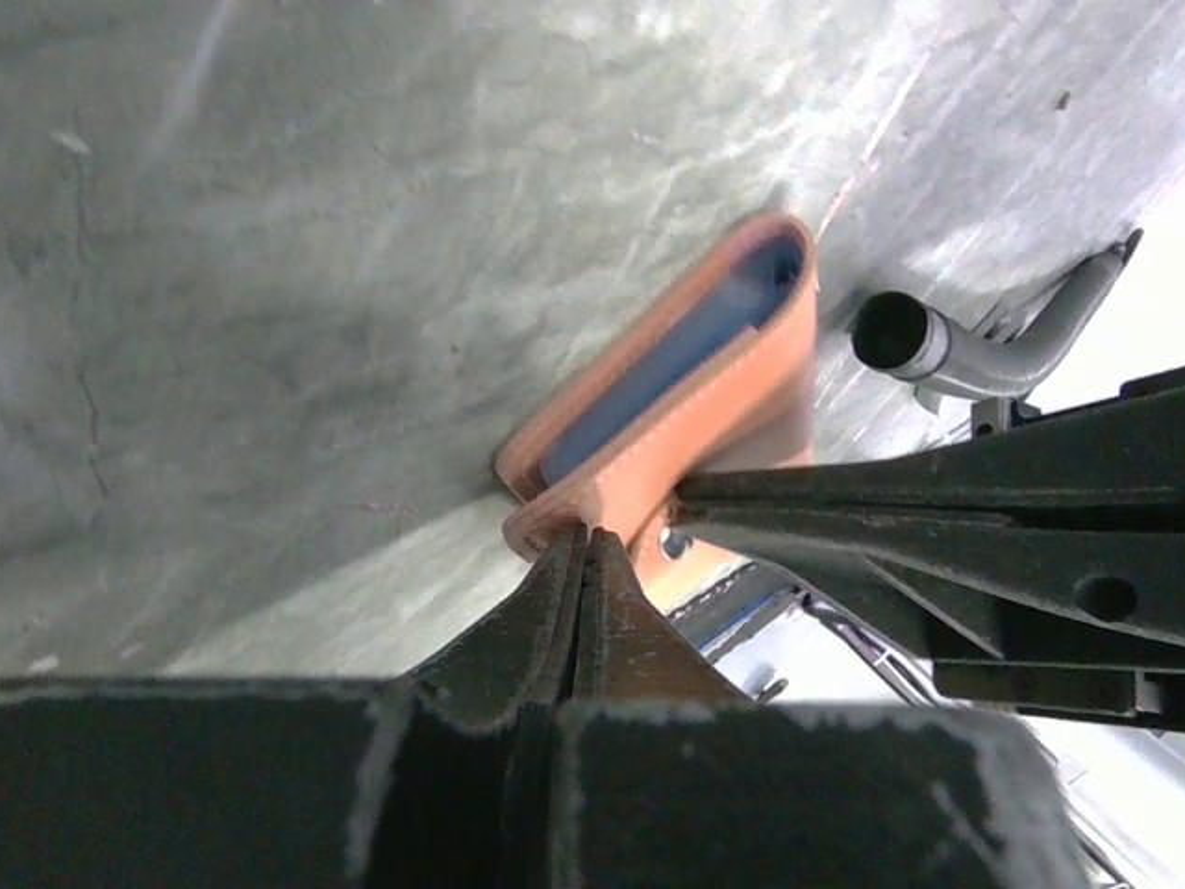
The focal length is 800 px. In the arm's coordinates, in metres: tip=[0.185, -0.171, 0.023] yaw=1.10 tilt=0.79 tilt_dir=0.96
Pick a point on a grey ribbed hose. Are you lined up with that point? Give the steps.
Grey ribbed hose: at (917, 343)
Where the gripper would land if lowered straight down: (544, 499)
Offset right in the picture ≈ 0.126 m
Offset up in the picture ≈ -0.043 m (measured in the arm's xy plane; from this camera angle, the point appears above the landing spot)
Picture right, in the arm's axes = (cos(yaw), sin(yaw)) = (cos(1.10), sin(1.10)) = (0.454, 0.891)
Picture up, in the arm's axes = (-sin(yaw), cos(yaw)) = (-0.891, 0.454)
Move = offset right × picture right + offset up × picture up = 0.126 × (0.454, 0.891) + (-0.043) × (-0.891, 0.454) = (0.096, 0.093) m
Target = tip + move = (0.185, -0.171) + (0.096, 0.093) = (0.281, -0.078) m
Distance to move = √(0.096² + 0.093²) = 0.134 m
Lined up (within 0.02 m)? 0.134 ≥ 0.02, so no
